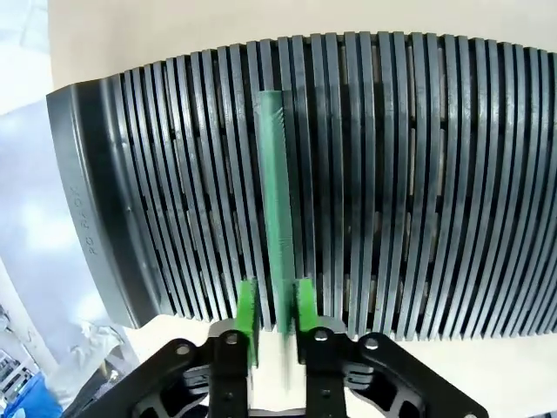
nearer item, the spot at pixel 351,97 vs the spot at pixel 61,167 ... the spot at pixel 351,97
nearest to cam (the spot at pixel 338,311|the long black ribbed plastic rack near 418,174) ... the long black ribbed plastic rack near 418,174
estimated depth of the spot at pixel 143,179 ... 18 centimeters
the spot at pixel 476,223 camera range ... 14 centimeters
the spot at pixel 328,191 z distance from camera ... 16 centimeters
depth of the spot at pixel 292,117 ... 15 centimeters
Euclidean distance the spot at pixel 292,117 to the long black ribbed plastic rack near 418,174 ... 7 centimeters
